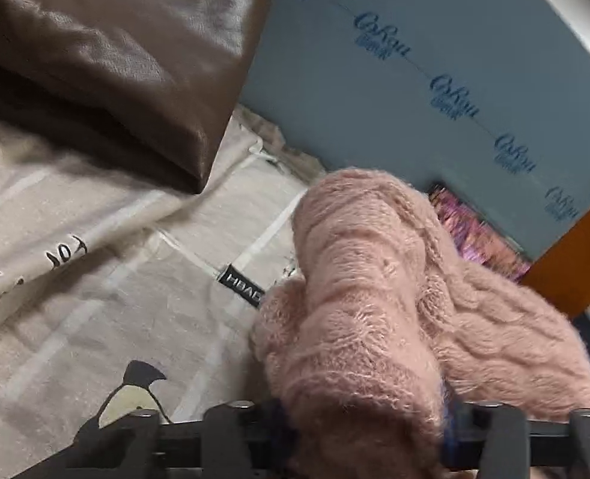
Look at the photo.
distance camera point (164, 296)
Around 17.2 cm.

Is it more than 20 cm from the camera to point (399, 123)?
Yes.

Of point (89, 53) and point (420, 111), which sits deeper in the scene?
Point (420, 111).

